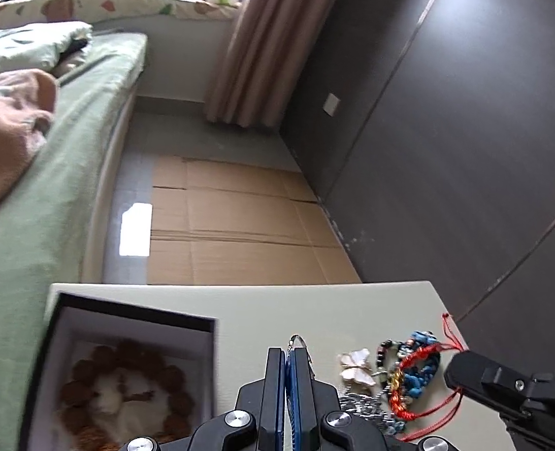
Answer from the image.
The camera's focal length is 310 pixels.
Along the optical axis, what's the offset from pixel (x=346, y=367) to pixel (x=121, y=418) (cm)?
Around -10.4 cm, I think.
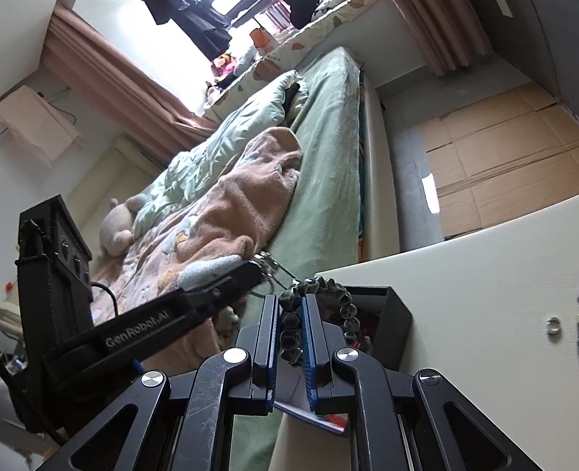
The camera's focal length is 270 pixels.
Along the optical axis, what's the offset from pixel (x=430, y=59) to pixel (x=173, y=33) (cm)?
Around 73.4 cm, I think.
